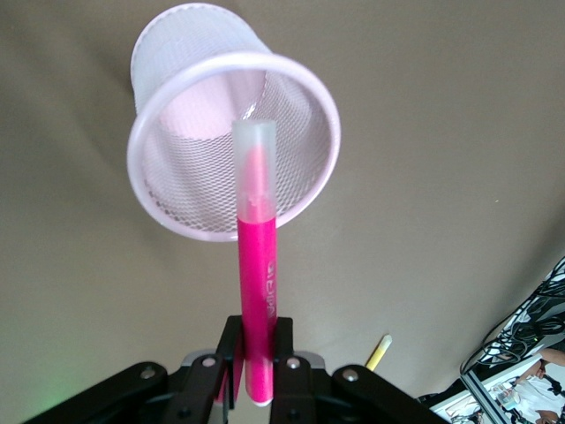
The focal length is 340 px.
Input: Who's farther from the camera here, the spot at [261, 20] or the spot at [469, 125]?
Output: It's the spot at [469, 125].
Input: Who's farther from the camera here, the spot at [540, 73] or the spot at [307, 393]?
Output: It's the spot at [540, 73].
Input: Who's farther from the camera here, the spot at [363, 260] or the spot at [84, 83]?
Output: It's the spot at [363, 260].
Input: Does the spot at [268, 28] fall at a range of less than 100 millimeters from the camera? Answer yes or no.
Output: No
Input: what is distance between the spot at [84, 83] and the spot at [268, 28]
Output: Somewhere around 110 millimeters.
